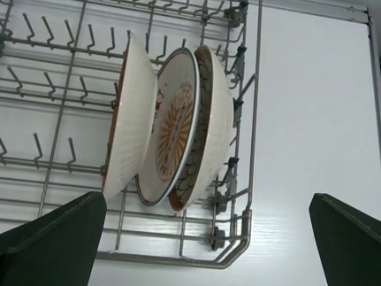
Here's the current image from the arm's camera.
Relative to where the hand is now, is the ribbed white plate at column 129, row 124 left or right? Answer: left
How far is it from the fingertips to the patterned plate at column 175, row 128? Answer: 26.0 centimetres
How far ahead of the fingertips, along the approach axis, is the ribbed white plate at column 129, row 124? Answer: 15.5 centimetres
